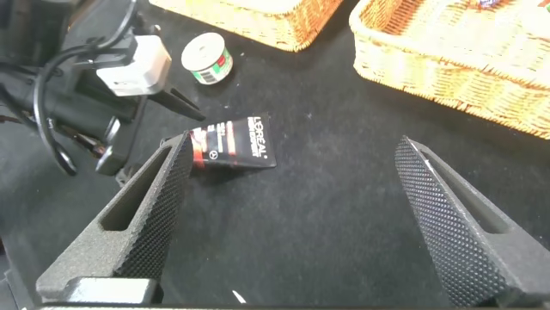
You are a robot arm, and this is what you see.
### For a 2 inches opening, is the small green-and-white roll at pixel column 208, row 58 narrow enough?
nope

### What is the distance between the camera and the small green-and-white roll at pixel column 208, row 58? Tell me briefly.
Maybe 15.1 inches.

